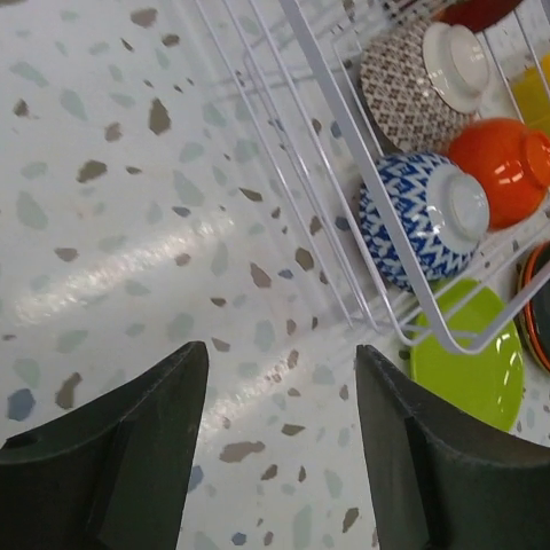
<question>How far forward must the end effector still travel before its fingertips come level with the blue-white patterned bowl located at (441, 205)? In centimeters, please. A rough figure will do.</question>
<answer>17 cm</answer>
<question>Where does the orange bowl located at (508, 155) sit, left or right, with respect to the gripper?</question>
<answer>Right</answer>
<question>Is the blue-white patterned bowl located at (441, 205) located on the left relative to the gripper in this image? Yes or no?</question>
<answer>No</answer>
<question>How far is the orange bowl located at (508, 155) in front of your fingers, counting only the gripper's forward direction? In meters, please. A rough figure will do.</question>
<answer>0.25 m</answer>
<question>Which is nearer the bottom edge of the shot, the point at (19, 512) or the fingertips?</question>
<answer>The point at (19, 512)</answer>
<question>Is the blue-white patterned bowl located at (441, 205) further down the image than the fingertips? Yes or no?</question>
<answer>No</answer>
